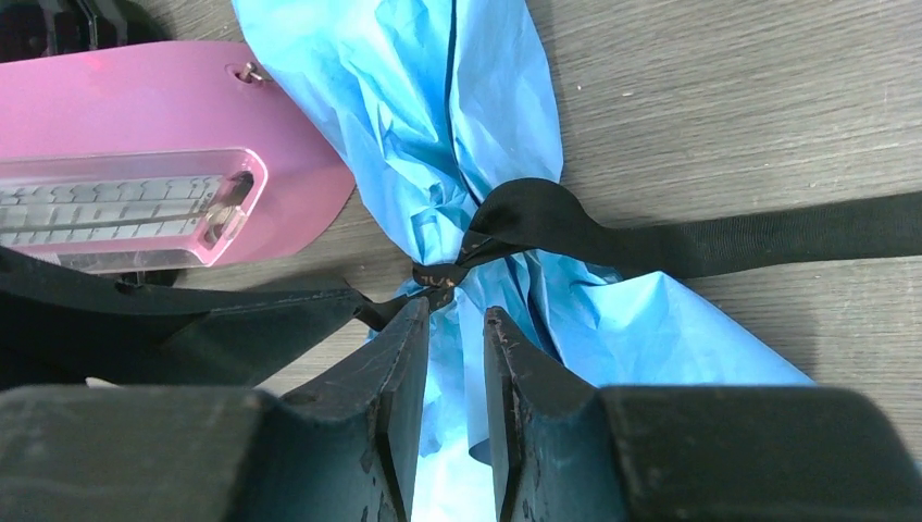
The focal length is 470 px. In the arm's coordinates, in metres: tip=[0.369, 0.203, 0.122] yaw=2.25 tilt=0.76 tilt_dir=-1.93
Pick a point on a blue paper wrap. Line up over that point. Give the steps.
Blue paper wrap: pixel (414, 76)
Where the gripper would land: (491, 289)
Error right in the picture ≈ -0.029 m
Error up in the picture ≈ 0.077 m
Picture right, in the arm's axes = (cos(yaw), sin(yaw)) = (cos(2.25), sin(2.25)) = (-0.628, 0.778)
Picture up, in the arm's axes = (-sin(yaw), cos(yaw)) = (-0.778, -0.628)
Move = error right × picture right + error up × picture up = -0.029 × (-0.628, 0.778) + 0.077 × (-0.778, -0.628) = (-0.042, -0.071) m
New position = tip + move = (0.369, 0.203) + (-0.042, -0.071) = (0.327, 0.132) m
Length of the move = √((-0.042)² + (-0.071)²) = 0.082 m
Lined up before the move (within 0.02 m)? 0.082 ≥ 0.02, so no
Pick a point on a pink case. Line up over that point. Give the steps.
Pink case: pixel (139, 111)
Where the gripper would land: (491, 289)
Error right in the picture ≈ -0.149 m
Error up in the picture ≈ 0.066 m
Picture right, in the arm's axes = (cos(yaw), sin(yaw)) = (cos(2.25), sin(2.25)) = (-0.628, 0.778)
Picture up, in the arm's axes = (-sin(yaw), cos(yaw)) = (-0.778, -0.628)
Move = error right × picture right + error up × picture up = -0.149 × (-0.628, 0.778) + 0.066 × (-0.778, -0.628) = (0.042, -0.157) m
New position = tip + move = (0.369, 0.203) + (0.042, -0.157) = (0.411, 0.046) m
Length of the move = √(0.042² + (-0.157)²) = 0.163 m
Lined up before the move (within 0.02 m)? 0.163 ≥ 0.02, so no
